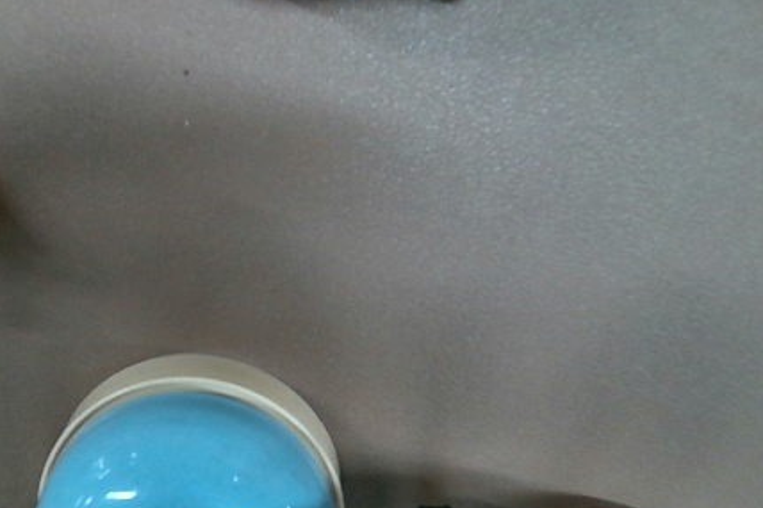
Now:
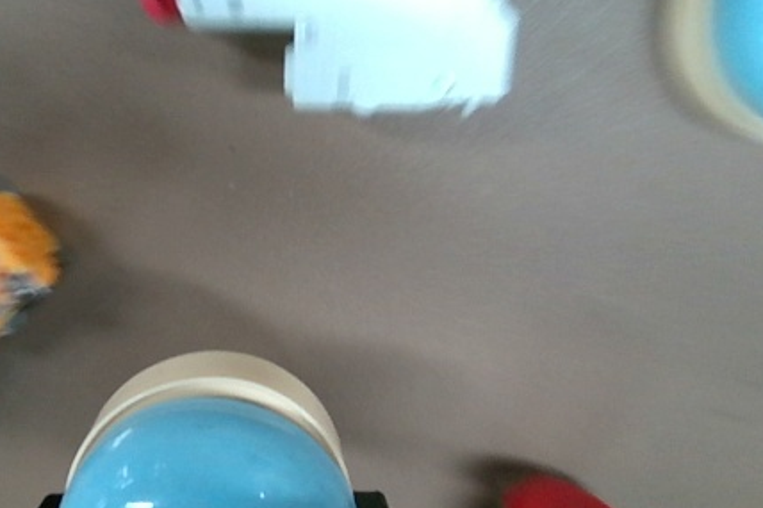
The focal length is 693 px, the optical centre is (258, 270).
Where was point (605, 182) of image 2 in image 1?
[677, 106]
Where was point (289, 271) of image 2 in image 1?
[266, 240]
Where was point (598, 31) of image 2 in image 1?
out of view
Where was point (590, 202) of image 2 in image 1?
[660, 133]
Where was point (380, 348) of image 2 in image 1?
[390, 343]
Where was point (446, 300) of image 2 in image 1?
[476, 273]
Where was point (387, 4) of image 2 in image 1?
out of view
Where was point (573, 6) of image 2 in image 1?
out of view
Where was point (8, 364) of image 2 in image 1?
out of view
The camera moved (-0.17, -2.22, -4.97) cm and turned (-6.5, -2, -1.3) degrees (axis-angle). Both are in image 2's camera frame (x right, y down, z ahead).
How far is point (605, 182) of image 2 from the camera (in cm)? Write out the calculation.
Same point in image 1: (677, 106)
Lens distortion: small
With the camera's turn undone = (677, 106) rotated by (6.5, 2, 1.3) degrees = (731, 26)
Parallax in y = 26 - 182 = -156 px
Pixels from centre = 26 - 270 = -244 px
Depth = (focal length × move down - pixels from centre × move ahead) / parallax = (693 × (-2.22) - (-244) × (-4.97)) / (-156) = (-1538.46 - 1212.68) / (-156) = -2751.14 / (-156) = 17.6 cm
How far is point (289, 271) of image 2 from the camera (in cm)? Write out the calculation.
Same point in image 1: (266, 240)
Lens distortion: small
With the camera's turn undone = (266, 240) rotated by (6.5, 2, 1.3) degrees = (292, 161)
Parallax in y = 161 - 271 = -110 px
Pixels from centre = 161 - 270 = -109 px
Depth = (focal length × move down - pixels from centre × move ahead) / parallax = (693 × (-2.22) - (-109) × (-4.97)) / (-110) = (-1538.46 - 541.73) / (-110) = -2080.19 / (-110) = 18.9 cm
